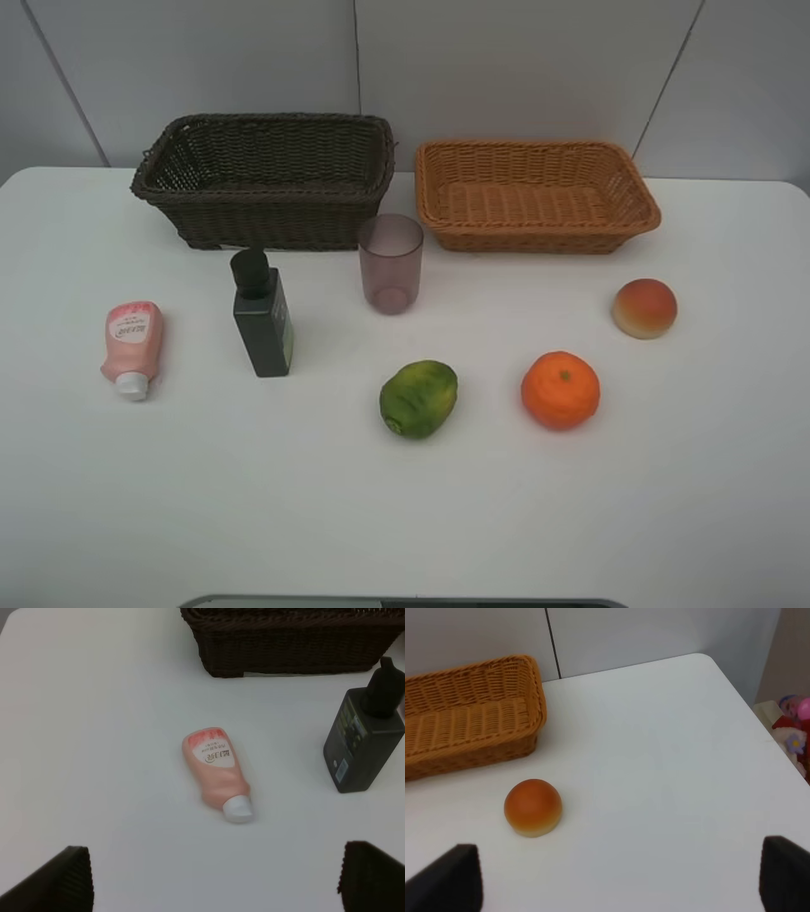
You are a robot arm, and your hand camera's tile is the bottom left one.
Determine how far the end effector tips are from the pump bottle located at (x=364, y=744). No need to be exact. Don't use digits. twenty-seven centimetres
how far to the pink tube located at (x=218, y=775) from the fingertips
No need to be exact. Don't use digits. twenty-seven centimetres
